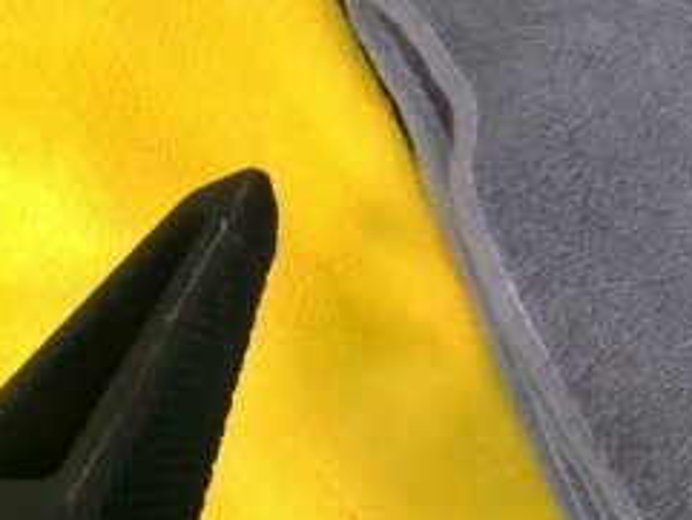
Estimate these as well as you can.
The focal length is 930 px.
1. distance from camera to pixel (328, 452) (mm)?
208 mm
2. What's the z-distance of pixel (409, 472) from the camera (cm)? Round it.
21 cm
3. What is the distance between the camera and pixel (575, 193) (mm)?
216 mm
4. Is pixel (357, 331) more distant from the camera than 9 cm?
yes
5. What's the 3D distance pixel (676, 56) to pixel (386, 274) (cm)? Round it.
9 cm
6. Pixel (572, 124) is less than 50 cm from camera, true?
yes
